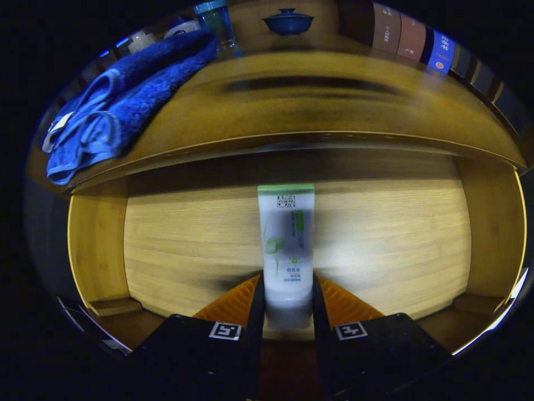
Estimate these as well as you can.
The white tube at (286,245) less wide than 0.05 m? yes
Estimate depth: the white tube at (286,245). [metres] 0.117 m
